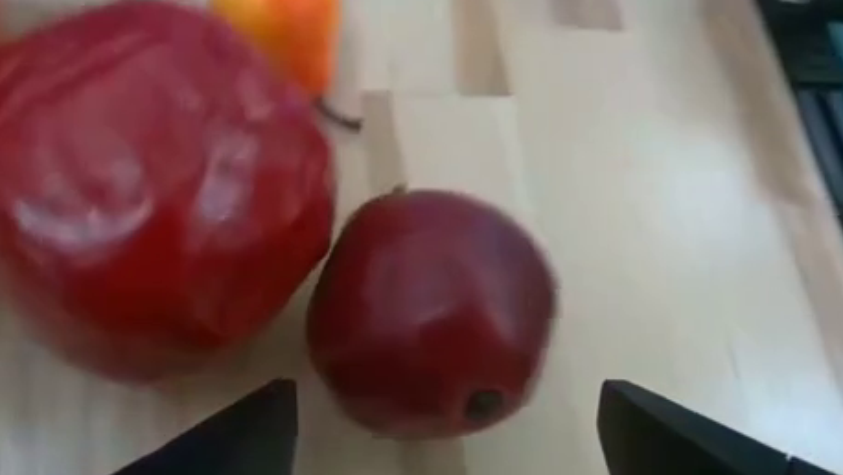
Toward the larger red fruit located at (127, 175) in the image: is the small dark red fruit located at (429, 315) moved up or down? up
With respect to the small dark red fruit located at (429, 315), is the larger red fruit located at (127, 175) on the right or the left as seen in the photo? left
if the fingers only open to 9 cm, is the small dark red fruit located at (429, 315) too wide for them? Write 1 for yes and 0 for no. 0
